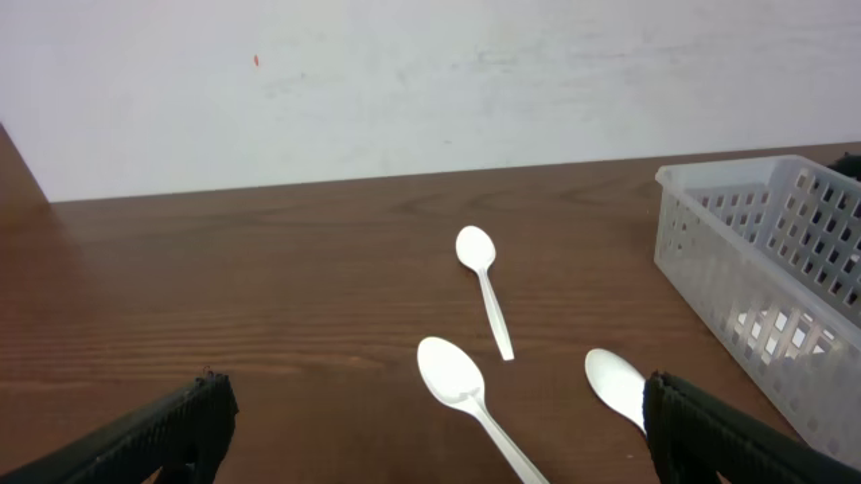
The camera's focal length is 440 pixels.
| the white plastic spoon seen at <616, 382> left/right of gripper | right |
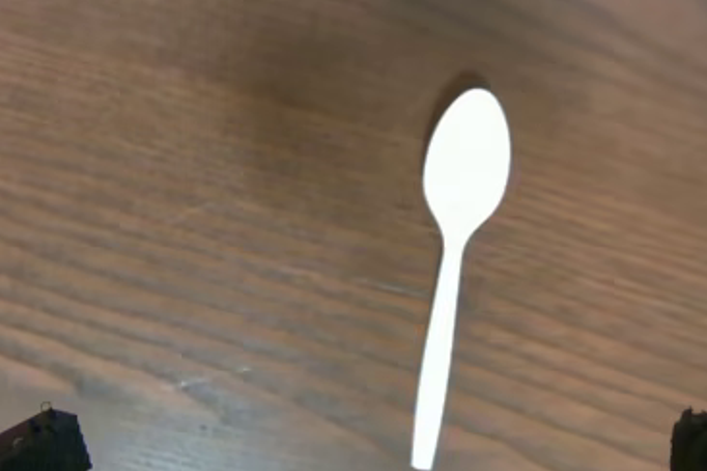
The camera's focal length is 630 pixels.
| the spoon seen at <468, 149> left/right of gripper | right |
